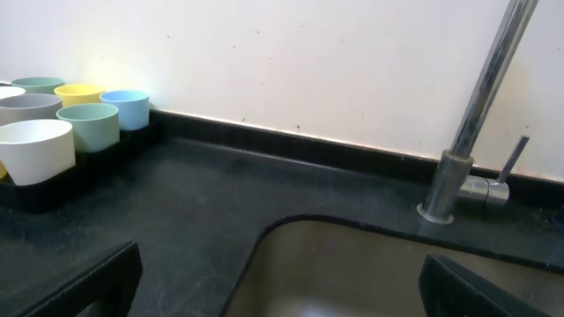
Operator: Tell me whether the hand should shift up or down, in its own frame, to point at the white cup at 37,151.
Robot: down
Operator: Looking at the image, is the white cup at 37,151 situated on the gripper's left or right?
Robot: left
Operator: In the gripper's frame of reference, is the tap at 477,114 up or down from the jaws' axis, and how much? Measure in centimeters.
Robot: 3.5 centimeters down
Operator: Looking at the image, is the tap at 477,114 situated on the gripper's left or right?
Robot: right
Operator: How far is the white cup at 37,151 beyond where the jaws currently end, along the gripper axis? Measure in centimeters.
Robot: 21.6 centimeters
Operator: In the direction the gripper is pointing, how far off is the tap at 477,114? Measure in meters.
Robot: 0.258 meters
